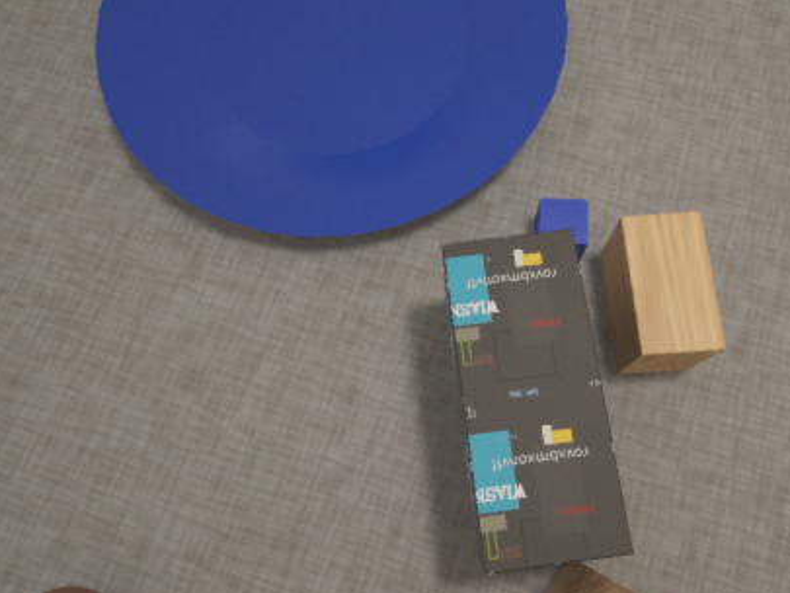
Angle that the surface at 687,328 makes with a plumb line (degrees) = 90°
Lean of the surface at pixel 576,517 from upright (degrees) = 90°
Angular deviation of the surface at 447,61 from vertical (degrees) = 90°
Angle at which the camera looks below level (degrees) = 72°
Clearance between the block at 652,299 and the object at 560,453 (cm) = 2.7 centimeters
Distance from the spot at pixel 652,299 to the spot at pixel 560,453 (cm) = 8.9 centimeters
